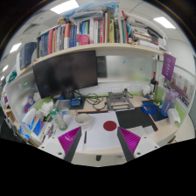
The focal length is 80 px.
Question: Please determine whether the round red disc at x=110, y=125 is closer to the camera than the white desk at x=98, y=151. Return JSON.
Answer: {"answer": false}

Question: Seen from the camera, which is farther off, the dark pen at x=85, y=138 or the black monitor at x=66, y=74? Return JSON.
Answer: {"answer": "black monitor"}

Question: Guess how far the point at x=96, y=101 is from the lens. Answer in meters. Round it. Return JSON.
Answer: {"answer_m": 0.74}

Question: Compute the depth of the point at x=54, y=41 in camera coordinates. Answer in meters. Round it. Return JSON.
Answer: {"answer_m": 0.39}

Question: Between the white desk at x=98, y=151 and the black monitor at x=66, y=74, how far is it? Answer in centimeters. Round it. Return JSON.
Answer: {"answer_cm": 58}

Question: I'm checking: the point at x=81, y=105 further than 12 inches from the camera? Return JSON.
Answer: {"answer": true}

